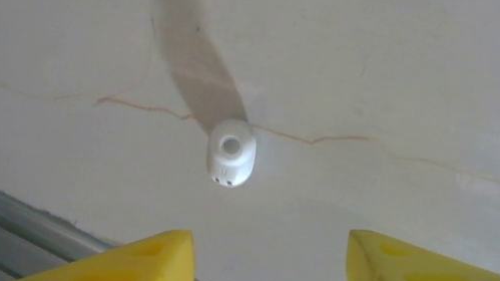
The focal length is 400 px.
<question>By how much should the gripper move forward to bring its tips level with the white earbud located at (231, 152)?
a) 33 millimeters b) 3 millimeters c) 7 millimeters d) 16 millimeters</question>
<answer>a</answer>
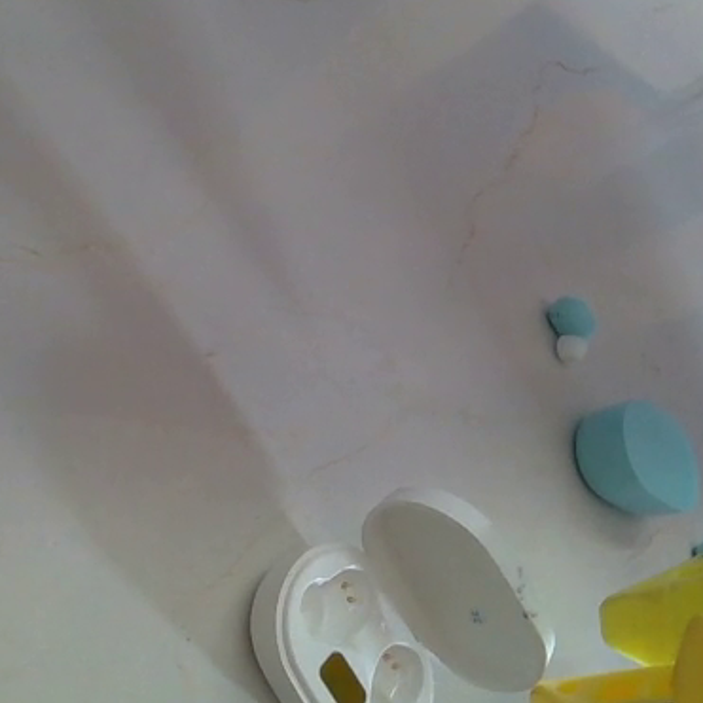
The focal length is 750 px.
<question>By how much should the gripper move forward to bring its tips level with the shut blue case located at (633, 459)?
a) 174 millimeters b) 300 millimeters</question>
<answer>a</answer>
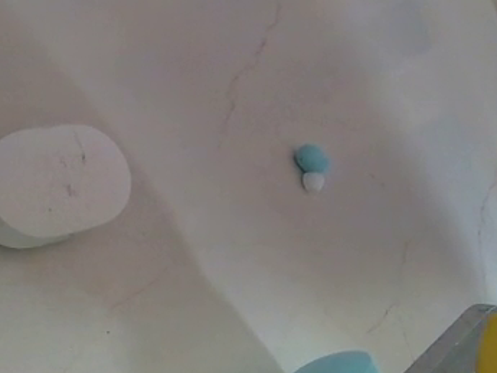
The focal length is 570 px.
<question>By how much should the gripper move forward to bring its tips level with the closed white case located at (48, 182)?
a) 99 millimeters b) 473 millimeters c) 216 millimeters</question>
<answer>a</answer>
